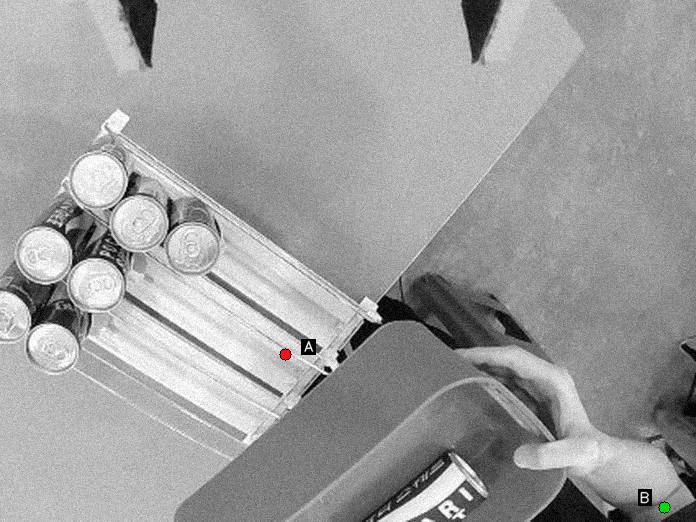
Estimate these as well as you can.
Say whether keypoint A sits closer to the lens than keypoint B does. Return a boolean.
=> False
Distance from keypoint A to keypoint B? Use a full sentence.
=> Measured point to point, keypoint B and keypoint A are 0.471m apart.
